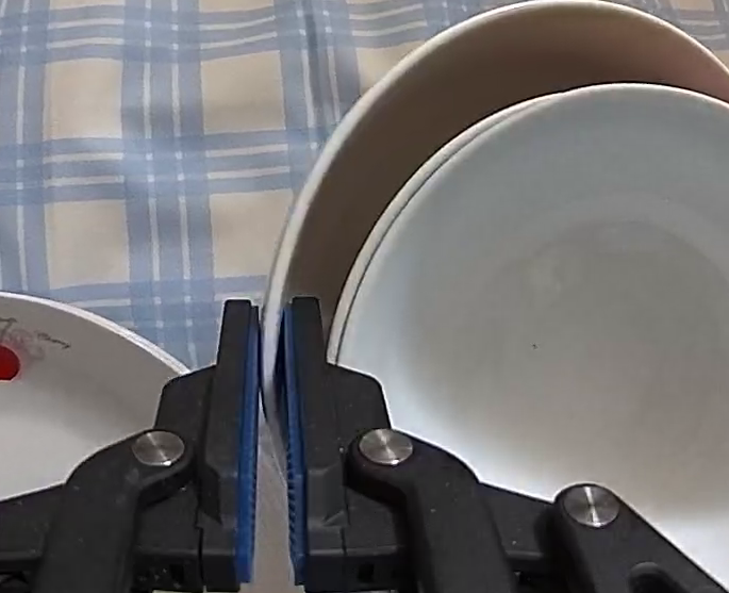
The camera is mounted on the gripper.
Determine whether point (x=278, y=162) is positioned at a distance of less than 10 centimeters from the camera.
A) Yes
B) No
B) No
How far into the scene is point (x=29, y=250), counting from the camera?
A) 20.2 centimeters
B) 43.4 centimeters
A) 20.2 centimeters
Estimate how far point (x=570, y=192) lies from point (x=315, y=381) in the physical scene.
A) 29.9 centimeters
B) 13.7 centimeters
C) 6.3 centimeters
C) 6.3 centimeters
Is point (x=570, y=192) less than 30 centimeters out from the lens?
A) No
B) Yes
B) Yes
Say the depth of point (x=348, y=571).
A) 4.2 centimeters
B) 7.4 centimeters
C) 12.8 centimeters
B) 7.4 centimeters
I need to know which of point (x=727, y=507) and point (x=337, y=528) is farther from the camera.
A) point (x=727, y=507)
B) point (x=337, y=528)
A) point (x=727, y=507)
